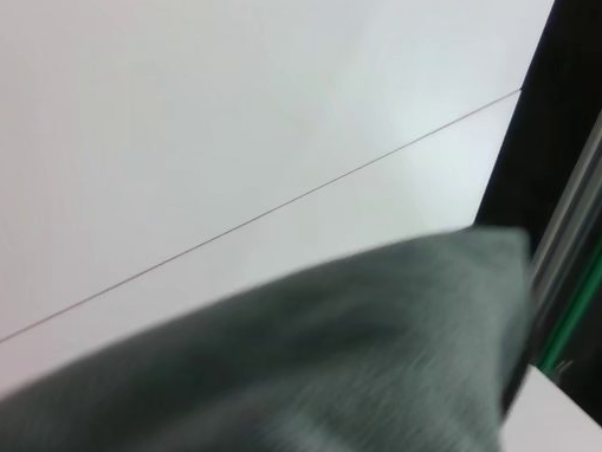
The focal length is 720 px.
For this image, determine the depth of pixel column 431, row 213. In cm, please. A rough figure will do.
Roughly 95cm.
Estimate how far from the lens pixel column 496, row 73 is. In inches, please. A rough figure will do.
I'd say 33in.
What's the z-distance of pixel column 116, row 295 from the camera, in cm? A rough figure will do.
60cm from the camera.
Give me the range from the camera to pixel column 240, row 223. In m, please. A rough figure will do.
0.66m.
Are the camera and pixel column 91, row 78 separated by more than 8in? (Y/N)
Y.
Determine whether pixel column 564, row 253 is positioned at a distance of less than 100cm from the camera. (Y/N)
N.
